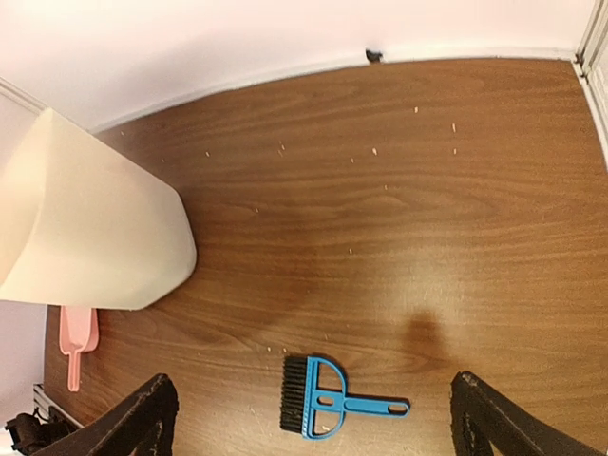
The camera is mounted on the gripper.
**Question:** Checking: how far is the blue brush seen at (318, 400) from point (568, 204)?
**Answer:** 39.3 cm.

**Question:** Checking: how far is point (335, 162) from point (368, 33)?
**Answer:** 22.2 cm.

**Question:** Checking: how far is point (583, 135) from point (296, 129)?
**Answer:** 42.4 cm.

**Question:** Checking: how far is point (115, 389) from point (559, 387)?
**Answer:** 68.4 cm.

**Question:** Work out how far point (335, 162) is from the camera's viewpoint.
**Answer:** 43.3 cm.

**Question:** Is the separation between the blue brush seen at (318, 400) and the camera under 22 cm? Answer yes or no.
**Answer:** No.

